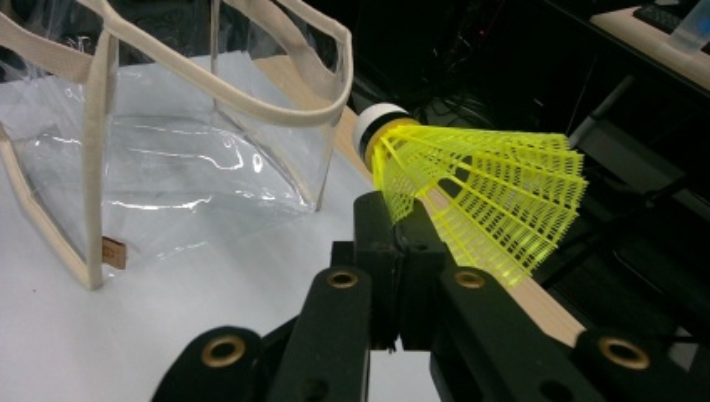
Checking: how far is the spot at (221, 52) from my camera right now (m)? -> 0.429 meters
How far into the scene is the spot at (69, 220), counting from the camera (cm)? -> 32.2 centimeters
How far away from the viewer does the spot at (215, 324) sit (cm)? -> 30.2 centimeters
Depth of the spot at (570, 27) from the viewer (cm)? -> 82.6 centimeters
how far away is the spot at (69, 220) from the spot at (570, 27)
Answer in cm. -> 99.1 centimeters
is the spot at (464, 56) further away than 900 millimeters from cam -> yes
